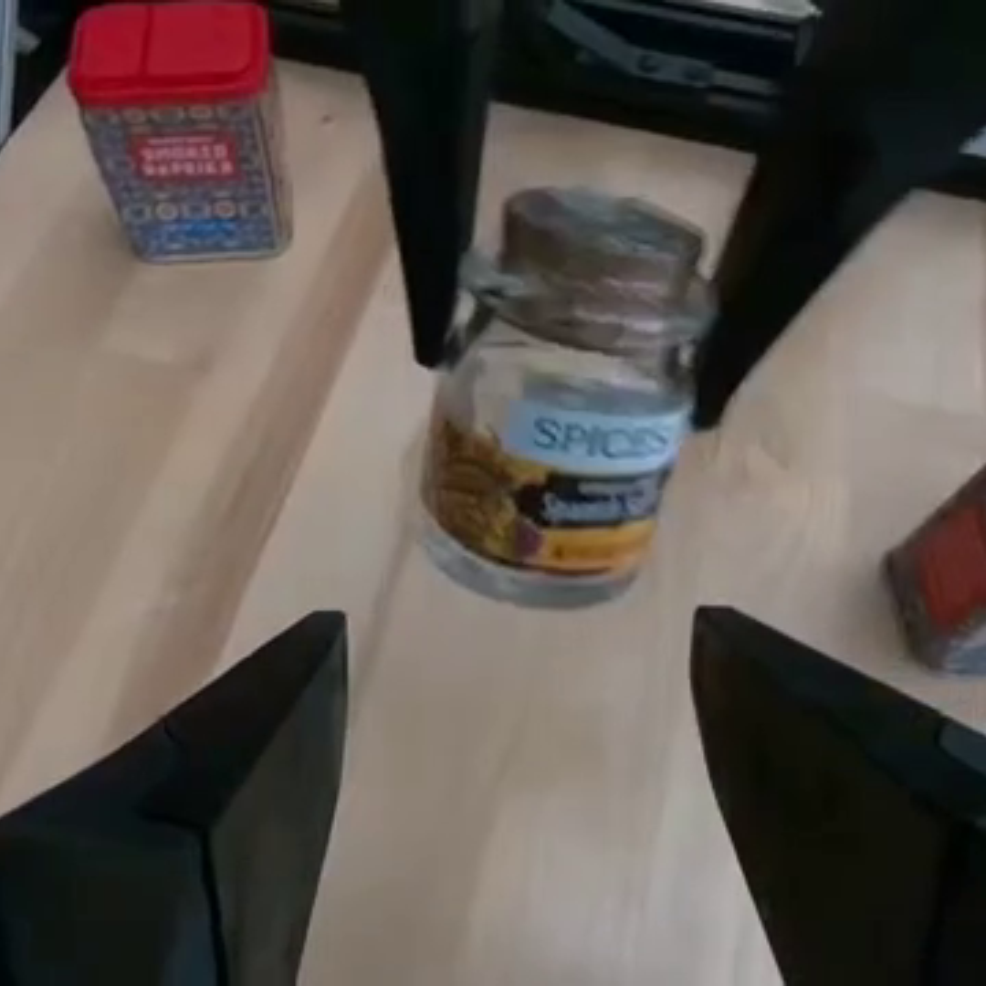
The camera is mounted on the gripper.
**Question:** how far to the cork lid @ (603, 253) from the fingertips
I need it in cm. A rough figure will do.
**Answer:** 6cm

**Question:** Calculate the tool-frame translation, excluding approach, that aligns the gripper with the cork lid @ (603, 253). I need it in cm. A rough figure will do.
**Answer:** right by 1cm / up by 4cm

